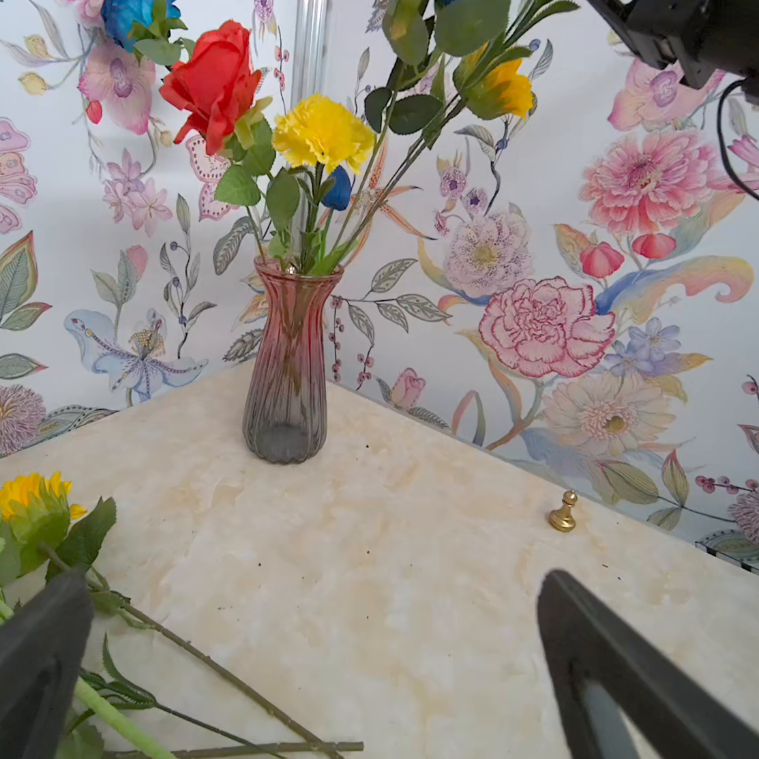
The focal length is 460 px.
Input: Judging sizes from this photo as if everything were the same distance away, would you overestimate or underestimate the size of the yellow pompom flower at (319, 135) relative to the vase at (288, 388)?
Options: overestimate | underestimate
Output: overestimate
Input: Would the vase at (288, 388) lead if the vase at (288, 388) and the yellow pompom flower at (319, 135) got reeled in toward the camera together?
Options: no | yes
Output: no
